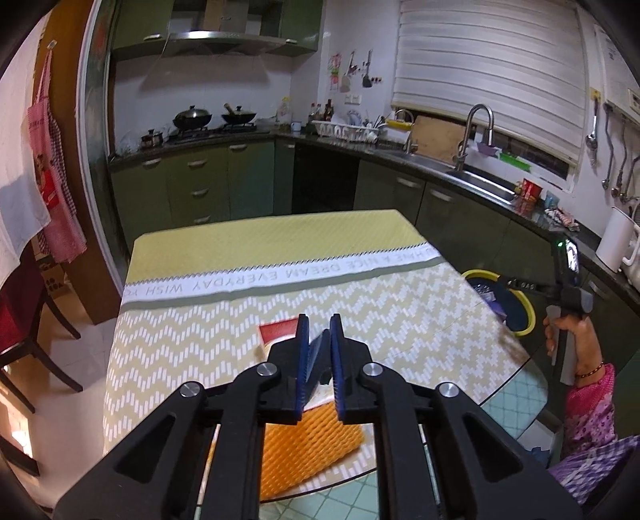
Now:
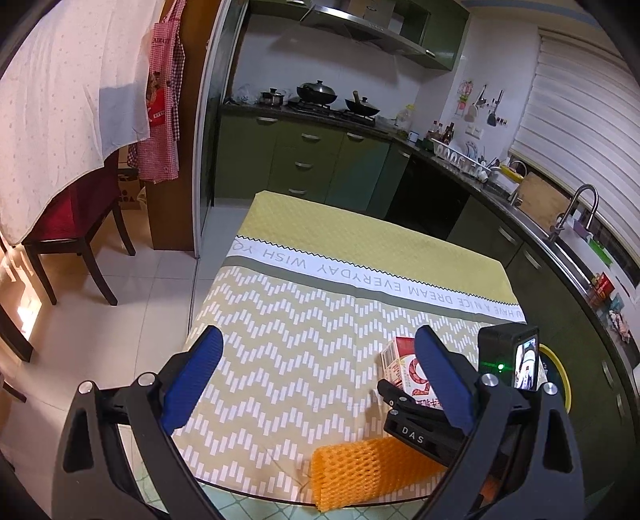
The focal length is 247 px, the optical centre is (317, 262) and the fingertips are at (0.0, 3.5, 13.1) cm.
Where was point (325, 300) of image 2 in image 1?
[201, 313]
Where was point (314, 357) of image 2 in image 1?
[197, 367]
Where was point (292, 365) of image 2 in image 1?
[180, 381]
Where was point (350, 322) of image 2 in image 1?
[226, 325]
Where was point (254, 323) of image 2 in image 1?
[145, 354]
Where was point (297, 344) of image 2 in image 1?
[181, 361]
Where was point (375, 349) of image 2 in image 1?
[253, 343]
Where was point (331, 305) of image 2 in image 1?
[207, 316]
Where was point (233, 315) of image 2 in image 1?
[129, 354]
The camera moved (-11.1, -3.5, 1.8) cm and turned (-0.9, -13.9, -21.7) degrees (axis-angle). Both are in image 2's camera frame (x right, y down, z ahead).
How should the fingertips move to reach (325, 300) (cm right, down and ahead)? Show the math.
Same point in image 1: (201, 313)
Lens distortion: too large to triangulate
Estimated depth ≈ 33.3 cm
Right of the camera = (x − centre x) × depth ÷ focal length = (325 − 317) × 33.3 ÷ 247 = 1.1 cm
Down from the camera = (y − centre y) × depth ÷ focal length = (300 − 262) × 33.3 ÷ 247 = 5.1 cm
Offset = (right, down, depth) − fingertips = (1.1, 5.1, 33.3) − (0.0, 3.5, 13.1) = (1.1, 1.6, 20.2) cm
Would closing now pinch that exact spot? no
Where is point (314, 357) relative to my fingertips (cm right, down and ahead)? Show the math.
Same point in image 1: (197, 367)
Lens distortion: too large to triangulate
Estimated depth ≈ 26.2 cm
Right of the camera ≈ -0.4 cm
Down from the camera ≈ 10.6 cm
Offset = (right, down, depth) − fingertips = (-0.4, 10.6, 26.2) − (0.0, 3.5, 13.1) = (-0.4, 7.1, 13.1) cm
Would closing now pinch that exact spot? no
